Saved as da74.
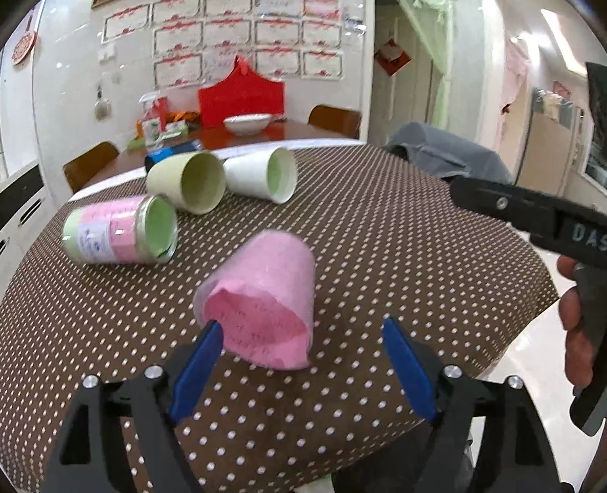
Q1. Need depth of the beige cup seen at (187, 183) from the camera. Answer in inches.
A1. Depth: 11.7 inches.

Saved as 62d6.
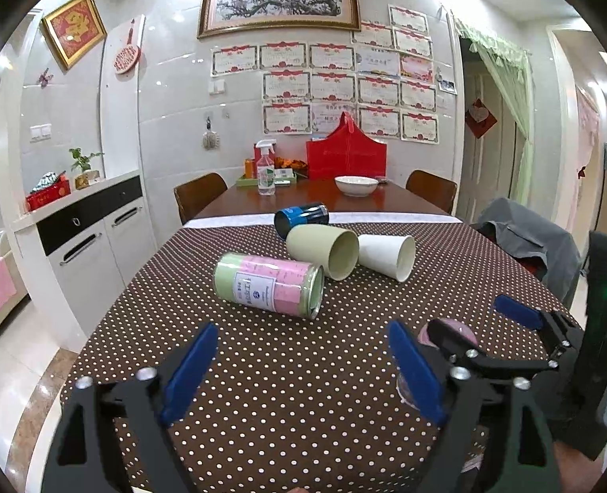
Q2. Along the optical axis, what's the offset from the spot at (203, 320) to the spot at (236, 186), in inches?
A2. 33.7 inches farther.

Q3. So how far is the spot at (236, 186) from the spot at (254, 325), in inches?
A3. Estimated: 38.9 inches.

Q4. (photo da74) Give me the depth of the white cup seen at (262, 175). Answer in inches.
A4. The depth is 11.1 inches.

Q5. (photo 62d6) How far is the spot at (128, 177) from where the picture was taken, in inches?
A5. Depth: 46.7 inches.

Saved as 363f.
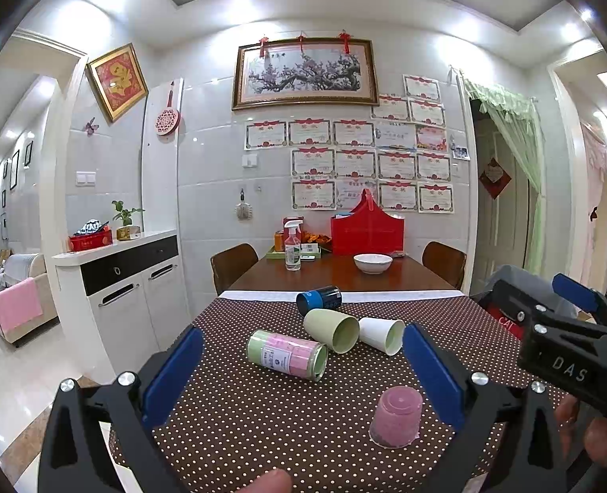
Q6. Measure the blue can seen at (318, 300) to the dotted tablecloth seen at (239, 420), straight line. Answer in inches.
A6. I'd say 14.8 inches.

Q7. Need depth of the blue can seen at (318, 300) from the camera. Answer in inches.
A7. Roughly 24.2 inches.

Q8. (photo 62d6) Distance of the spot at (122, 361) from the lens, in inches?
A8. 8.4 inches or so.

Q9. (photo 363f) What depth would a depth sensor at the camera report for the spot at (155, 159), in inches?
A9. Approximately 59.1 inches.

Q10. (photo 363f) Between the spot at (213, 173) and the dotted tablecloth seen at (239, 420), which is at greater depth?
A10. The spot at (213, 173).

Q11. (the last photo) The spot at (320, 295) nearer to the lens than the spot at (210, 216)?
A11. yep

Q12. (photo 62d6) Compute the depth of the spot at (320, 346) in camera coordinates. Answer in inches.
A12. The camera is 10.3 inches from the spot at (320, 346).

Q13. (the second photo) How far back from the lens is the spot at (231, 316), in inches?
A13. Its depth is about 12.2 inches.

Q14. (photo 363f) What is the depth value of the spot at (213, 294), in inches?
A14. Estimated at 66.8 inches.

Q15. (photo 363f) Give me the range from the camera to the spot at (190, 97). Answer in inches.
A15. It's about 55.9 inches away.

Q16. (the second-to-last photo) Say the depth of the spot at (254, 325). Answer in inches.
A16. About 11.6 inches from the camera.

